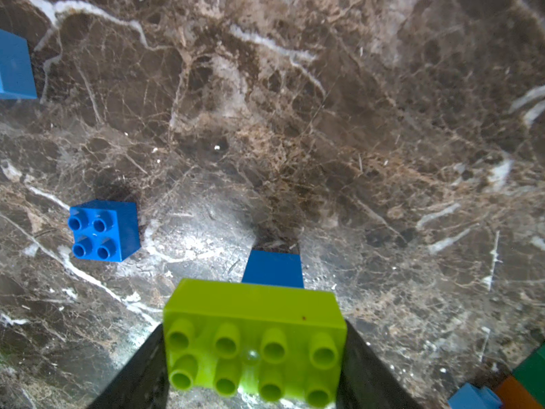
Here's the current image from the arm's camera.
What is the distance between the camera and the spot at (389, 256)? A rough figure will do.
146 mm
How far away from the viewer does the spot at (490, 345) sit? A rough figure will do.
157 mm
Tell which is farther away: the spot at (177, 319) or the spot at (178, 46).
The spot at (178, 46)
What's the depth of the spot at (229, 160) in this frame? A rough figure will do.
137 mm
